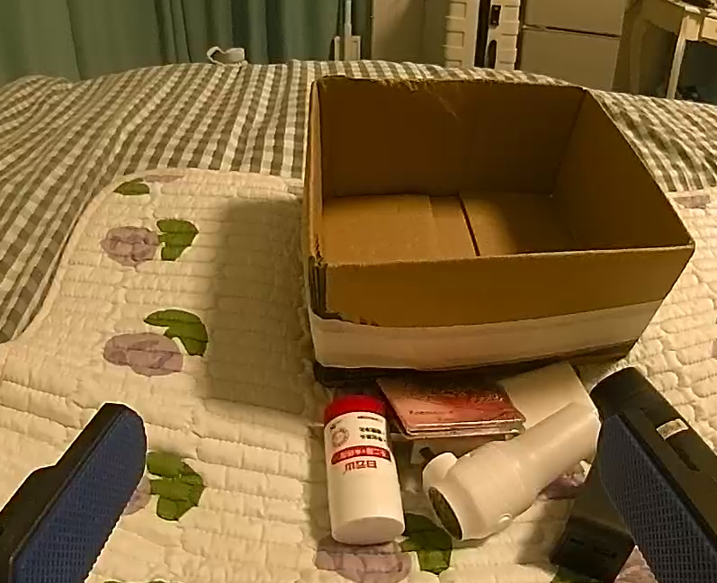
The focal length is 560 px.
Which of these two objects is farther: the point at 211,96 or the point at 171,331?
the point at 211,96

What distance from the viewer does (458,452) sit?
28.5cm

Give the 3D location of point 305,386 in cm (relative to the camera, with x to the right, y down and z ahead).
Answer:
(-3.2, 5.7, 32.7)

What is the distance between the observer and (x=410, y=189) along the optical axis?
449 millimetres

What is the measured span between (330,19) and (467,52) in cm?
70.1

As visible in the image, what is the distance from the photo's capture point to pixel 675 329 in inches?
14.30

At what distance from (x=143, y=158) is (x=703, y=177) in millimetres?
563

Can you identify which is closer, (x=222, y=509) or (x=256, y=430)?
(x=222, y=509)

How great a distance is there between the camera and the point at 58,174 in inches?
16.41

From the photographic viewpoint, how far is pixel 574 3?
169.0cm

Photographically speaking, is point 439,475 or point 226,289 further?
point 226,289

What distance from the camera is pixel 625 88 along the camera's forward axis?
6.999 ft

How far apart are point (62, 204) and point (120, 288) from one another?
3.96 inches

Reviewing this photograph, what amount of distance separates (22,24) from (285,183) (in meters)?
1.199

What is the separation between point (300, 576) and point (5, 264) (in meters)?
0.279

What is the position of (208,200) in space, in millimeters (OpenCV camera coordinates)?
(-120, -72, 427)

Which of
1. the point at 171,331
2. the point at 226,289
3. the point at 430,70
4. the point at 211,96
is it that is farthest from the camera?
the point at 430,70

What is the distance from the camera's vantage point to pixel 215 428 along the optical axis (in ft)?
0.938

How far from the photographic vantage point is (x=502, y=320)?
29.0 cm

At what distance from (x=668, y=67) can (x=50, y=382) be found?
2265 mm

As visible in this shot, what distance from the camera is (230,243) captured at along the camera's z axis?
39.7cm

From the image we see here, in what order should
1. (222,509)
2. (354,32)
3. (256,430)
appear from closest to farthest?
1. (222,509)
2. (256,430)
3. (354,32)

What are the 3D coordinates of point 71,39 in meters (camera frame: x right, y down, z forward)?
(-0.869, -0.741, 1.375)
